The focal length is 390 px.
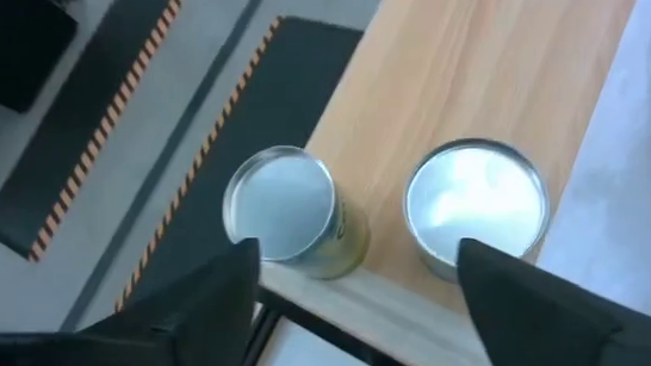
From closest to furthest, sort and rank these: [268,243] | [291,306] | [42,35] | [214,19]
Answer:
1. [268,243]
2. [291,306]
3. [214,19]
4. [42,35]

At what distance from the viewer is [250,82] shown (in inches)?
64.21

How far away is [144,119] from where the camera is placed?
5.857 feet

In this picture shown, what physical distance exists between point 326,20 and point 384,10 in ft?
4.552

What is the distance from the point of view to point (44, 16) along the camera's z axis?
204.9 centimetres

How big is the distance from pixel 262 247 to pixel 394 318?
11.8 centimetres

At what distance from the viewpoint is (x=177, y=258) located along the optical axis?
1.456 metres

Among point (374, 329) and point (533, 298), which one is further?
point (374, 329)

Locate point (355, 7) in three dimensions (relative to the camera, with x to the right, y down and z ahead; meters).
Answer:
(0.126, -0.729, 1.611)

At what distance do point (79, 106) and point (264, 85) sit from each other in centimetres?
106.6

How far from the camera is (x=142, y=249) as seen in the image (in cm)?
154.6

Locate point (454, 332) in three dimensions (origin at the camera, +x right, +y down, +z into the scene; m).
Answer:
(0.085, 0.098, 0.253)

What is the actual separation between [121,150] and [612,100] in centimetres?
184.8

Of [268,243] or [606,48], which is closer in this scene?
[268,243]

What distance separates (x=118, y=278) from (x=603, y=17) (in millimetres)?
1702

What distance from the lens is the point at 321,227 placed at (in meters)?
0.202

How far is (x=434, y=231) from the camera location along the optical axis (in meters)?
0.185

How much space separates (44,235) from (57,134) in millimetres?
531

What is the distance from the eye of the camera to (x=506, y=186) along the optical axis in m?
0.181

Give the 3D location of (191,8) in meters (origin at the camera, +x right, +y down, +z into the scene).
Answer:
(-0.672, -0.871, 1.934)

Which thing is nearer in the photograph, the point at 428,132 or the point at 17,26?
the point at 428,132

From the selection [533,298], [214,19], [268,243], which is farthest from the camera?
[214,19]

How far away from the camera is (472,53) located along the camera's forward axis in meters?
0.315
